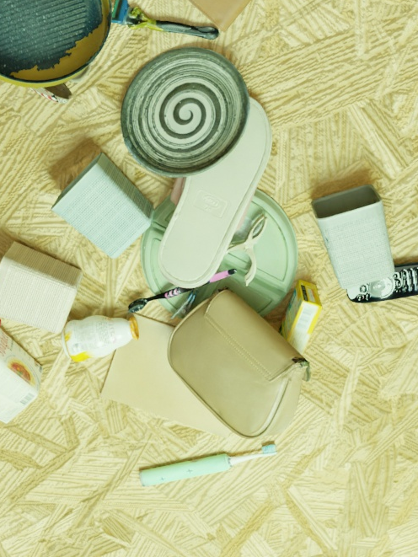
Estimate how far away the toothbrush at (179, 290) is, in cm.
109.4
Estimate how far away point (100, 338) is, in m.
1.10
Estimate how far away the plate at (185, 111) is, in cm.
102.1
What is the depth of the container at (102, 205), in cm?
106.2
